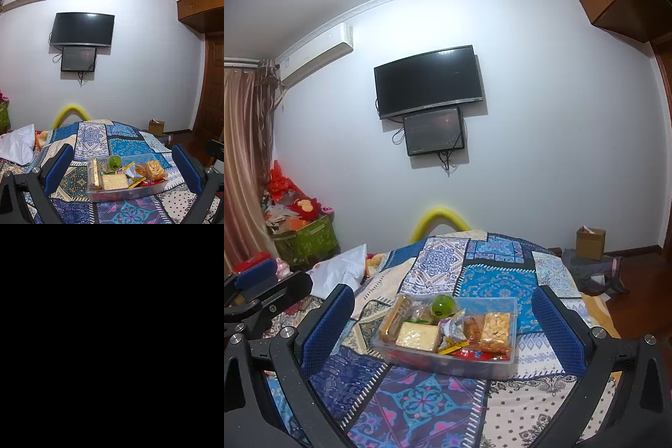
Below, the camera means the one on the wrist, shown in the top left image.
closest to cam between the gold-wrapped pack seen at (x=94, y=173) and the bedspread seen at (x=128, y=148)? the gold-wrapped pack
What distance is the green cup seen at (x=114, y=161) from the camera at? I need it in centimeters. approx. 40 cm
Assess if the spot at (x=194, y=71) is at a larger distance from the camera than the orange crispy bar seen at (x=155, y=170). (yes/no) yes
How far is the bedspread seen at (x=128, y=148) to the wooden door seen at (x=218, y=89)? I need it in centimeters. approx. 188 cm
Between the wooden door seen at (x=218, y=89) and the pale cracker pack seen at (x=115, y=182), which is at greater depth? the wooden door
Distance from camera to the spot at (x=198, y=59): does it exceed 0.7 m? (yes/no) yes
